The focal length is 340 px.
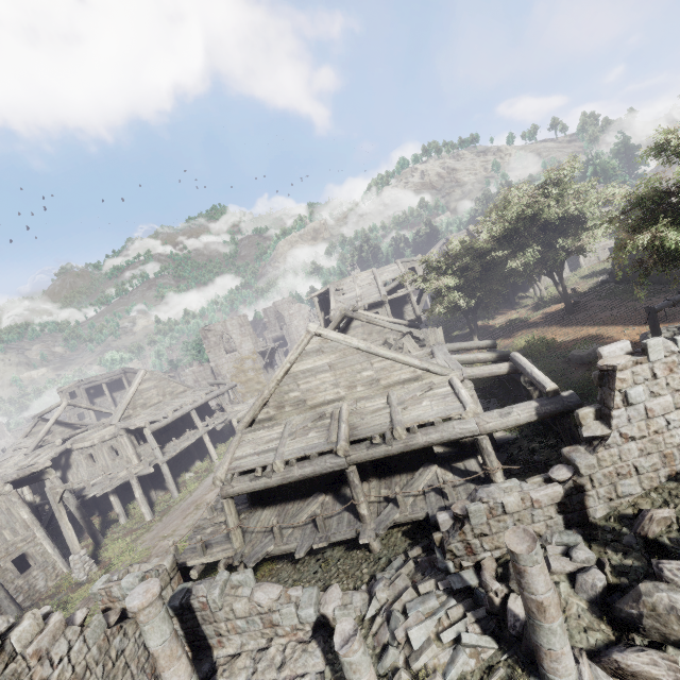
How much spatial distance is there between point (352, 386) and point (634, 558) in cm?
861

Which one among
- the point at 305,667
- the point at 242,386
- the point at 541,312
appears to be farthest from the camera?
the point at 242,386

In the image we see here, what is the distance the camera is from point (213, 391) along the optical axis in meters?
31.2

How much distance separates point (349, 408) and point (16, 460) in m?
29.8

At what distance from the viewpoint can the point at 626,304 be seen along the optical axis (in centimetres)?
1762

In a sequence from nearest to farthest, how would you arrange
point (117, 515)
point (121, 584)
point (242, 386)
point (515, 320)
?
point (121, 584) → point (117, 515) → point (515, 320) → point (242, 386)

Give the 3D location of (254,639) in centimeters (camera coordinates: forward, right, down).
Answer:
(924, -232, 813)

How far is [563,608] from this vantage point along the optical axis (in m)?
6.67

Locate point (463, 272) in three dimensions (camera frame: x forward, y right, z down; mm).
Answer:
(22203, 8083, -4406)

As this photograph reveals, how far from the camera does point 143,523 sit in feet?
67.2

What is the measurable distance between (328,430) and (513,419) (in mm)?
5829

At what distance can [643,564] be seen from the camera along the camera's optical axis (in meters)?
6.75

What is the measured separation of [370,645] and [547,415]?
7503 millimetres

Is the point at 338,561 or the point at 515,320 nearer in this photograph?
the point at 338,561

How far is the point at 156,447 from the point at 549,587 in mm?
23821

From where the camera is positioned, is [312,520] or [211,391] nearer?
[312,520]

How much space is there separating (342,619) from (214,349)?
40.4 meters

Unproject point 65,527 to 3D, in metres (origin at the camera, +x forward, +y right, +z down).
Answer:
(16.41, -13.25, 9.05)

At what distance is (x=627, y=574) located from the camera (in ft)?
22.2

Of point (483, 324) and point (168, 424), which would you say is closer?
point (168, 424)

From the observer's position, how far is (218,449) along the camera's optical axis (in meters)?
30.7

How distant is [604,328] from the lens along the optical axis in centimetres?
1656

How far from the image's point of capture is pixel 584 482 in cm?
795
